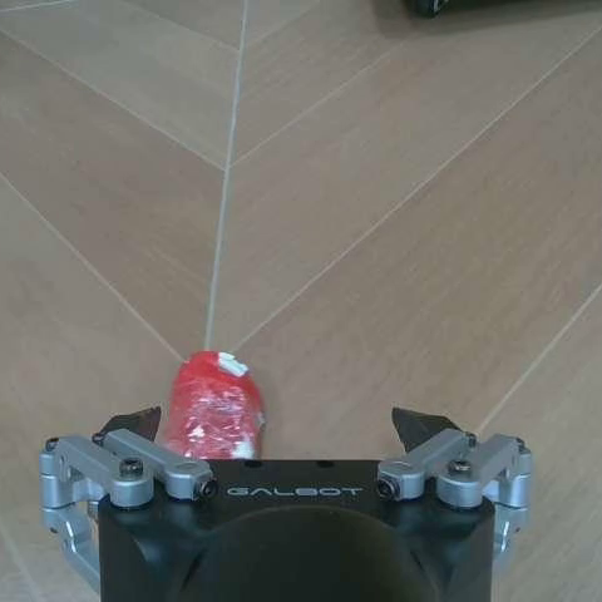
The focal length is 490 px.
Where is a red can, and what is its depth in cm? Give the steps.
Location: (212, 409)
Opposite edges: (170, 400), (263, 412)
Size in pixels = √((263 - 170)² + (412 - 400)²) = 94 px
Actual size ≈ 5.2 cm
Depth = focal length × actual size / size in pixels = 490 × 5.2 / 94 = 27.1 cm
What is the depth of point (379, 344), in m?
0.311
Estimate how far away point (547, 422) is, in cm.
26.8
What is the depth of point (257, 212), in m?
0.393
